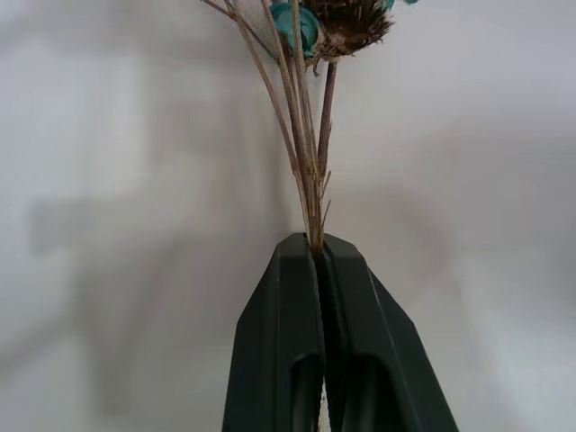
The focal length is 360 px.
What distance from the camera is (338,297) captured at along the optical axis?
0.07 m

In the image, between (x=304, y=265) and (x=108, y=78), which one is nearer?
(x=304, y=265)

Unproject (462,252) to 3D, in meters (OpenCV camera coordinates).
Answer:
(0.052, 0.011, 0.106)

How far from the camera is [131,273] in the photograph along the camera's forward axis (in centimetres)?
10.1

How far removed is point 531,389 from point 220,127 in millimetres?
121

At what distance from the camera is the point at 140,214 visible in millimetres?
104

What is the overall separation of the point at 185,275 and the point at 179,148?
0.04 meters

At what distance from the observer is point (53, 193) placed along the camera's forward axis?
4.06 inches

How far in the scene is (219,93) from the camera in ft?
0.36

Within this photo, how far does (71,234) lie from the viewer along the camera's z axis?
0.334 feet

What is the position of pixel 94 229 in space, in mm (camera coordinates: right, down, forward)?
(-56, 3, 103)

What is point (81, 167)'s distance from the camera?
0.345 ft

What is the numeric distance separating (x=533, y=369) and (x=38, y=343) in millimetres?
141

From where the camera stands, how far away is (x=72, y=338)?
96 millimetres

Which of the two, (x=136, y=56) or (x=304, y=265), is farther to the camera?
(x=136, y=56)

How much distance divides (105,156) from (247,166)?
4.3cm

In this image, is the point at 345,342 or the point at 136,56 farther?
the point at 136,56

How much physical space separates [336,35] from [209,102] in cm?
4.2

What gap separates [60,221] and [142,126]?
0.04 m

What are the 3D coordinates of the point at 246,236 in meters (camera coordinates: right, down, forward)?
(-0.012, 0.006, 0.105)

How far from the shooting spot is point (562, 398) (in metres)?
0.10
